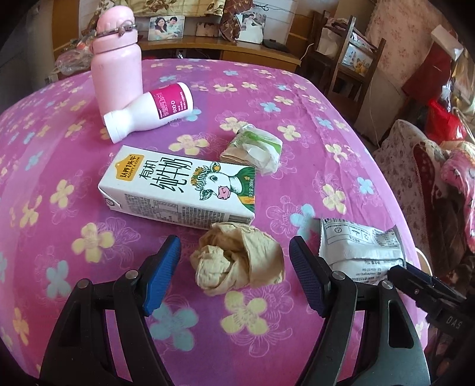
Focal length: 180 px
**Question:** Suppose something hits the white-and-magenta bottle at [151, 111] on the side opposite the green-white wrapper at [255, 148]. Does the white-and-magenta bottle at [151, 111] move left or right in the image?
**Answer:** right

**Question:** If the gripper always grabs whichever remaining object is closest to the camera, would it grab the green-white wrapper at [255, 148] earlier than the crumpled beige paper ball at [237, 258]?
**Answer:** no

**Question:** If the green-white wrapper at [255, 148] shifted slightly right in the frame, would the horizontal distance between the green-white wrapper at [255, 148] and the white-and-magenta bottle at [151, 111] shrink?
**Answer:** no

